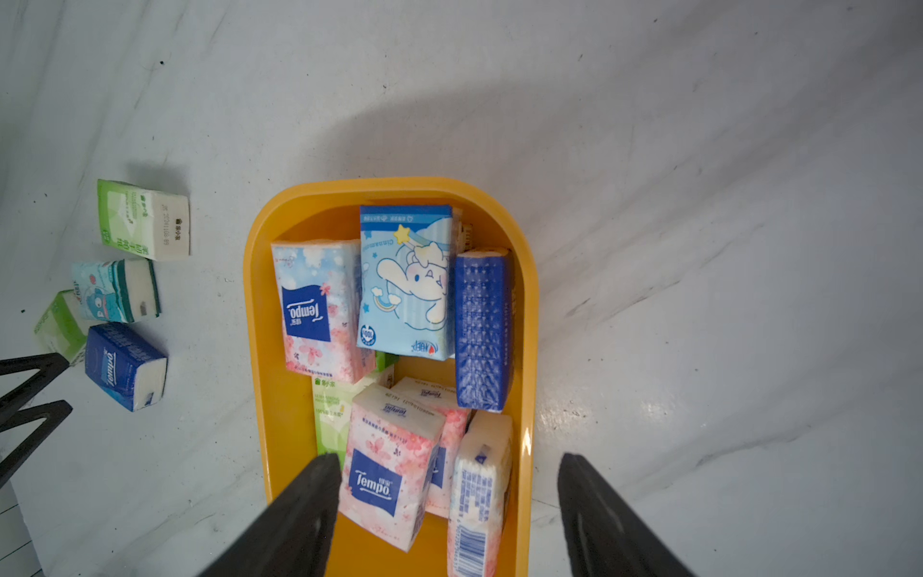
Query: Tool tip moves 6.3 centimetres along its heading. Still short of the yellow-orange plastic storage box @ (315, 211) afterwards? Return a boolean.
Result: True
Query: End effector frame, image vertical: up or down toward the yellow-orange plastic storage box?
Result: Up
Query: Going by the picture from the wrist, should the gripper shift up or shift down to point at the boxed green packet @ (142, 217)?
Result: Up
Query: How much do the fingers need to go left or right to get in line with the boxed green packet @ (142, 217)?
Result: 24.5 centimetres to the left
